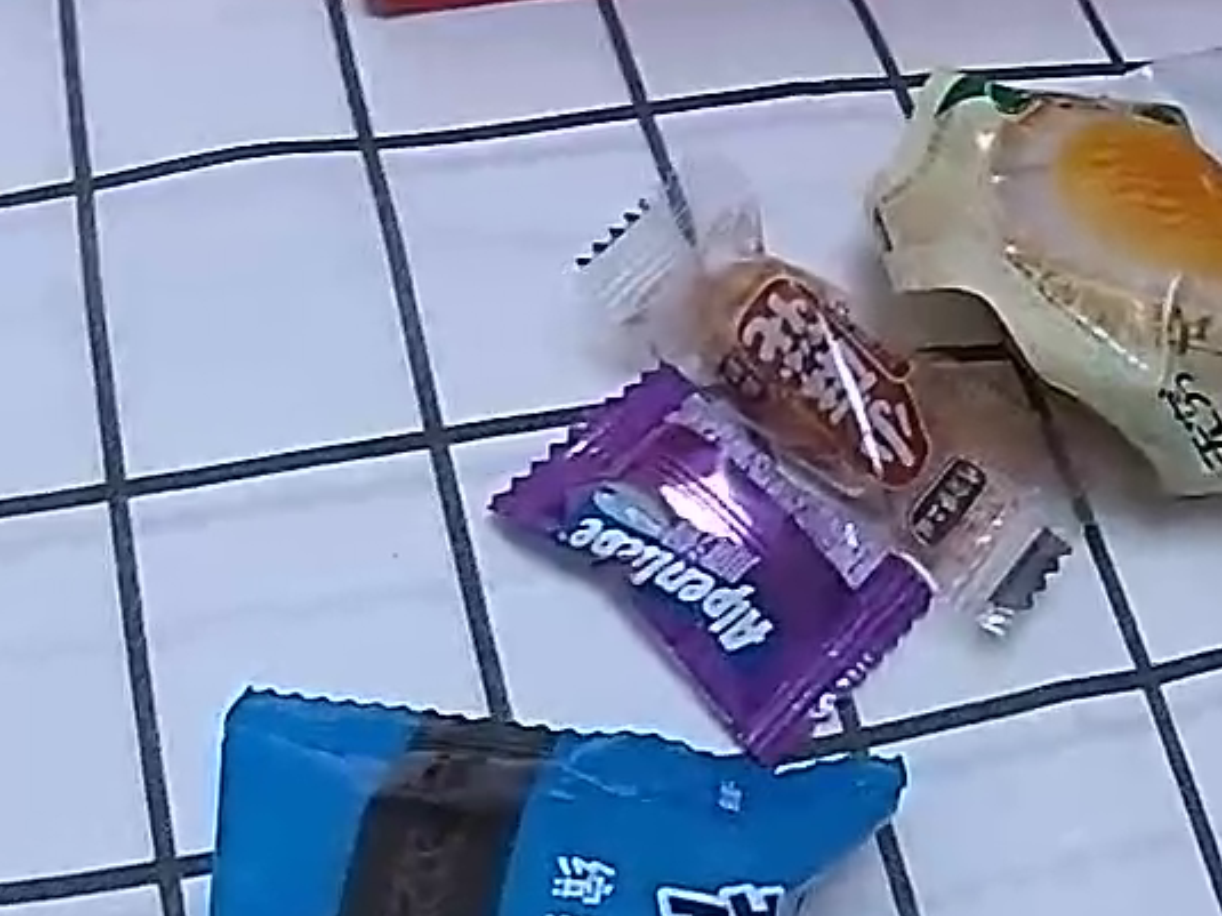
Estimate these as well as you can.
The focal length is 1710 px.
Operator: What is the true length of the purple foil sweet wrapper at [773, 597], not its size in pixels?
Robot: Approx. 0.043 metres.
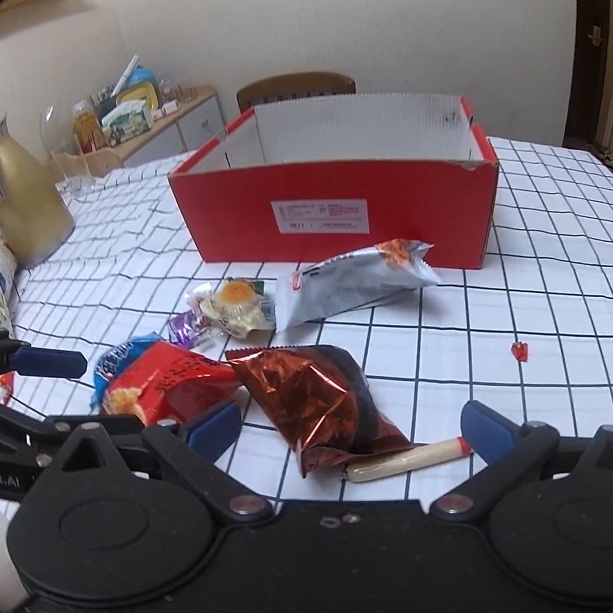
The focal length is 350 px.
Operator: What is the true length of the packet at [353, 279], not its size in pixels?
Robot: Approx. 0.117 metres.
